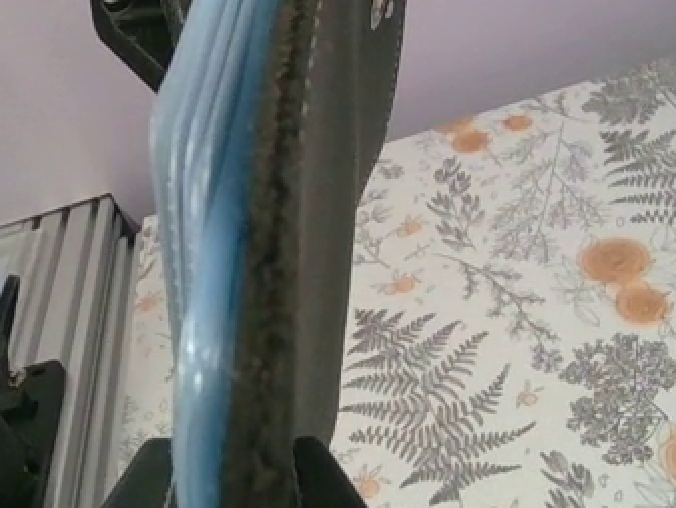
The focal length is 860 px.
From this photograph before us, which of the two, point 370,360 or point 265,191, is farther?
point 370,360

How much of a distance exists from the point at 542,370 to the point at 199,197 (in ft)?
1.48

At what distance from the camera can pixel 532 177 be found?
63.6 centimetres

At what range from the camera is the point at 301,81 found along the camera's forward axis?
0.276 feet

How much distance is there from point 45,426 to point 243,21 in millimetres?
530

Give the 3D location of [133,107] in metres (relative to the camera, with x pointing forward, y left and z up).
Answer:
(0.726, 0.178, 0.127)

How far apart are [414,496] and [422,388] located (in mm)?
72

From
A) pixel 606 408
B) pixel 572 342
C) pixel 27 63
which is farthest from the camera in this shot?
pixel 27 63

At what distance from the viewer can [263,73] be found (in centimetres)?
8.4

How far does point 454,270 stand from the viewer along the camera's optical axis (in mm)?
587

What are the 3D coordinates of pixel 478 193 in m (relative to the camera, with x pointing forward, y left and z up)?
(0.640, -0.099, 0.045)

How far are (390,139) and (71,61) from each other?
285 mm

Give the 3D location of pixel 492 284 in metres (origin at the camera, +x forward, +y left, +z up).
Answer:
(0.570, -0.096, -0.018)

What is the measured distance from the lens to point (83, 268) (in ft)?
2.31

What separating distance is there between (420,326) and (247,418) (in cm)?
48.7

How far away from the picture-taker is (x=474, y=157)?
0.68 meters

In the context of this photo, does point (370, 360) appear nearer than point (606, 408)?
No

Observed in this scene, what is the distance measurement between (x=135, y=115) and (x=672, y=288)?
17.46 inches

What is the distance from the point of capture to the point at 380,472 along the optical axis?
0.48 m

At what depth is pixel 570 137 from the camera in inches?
25.99

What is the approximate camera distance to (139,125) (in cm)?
73.8

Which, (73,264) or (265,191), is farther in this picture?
(73,264)

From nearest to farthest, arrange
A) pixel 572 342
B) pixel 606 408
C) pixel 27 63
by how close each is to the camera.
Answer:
pixel 606 408 → pixel 572 342 → pixel 27 63
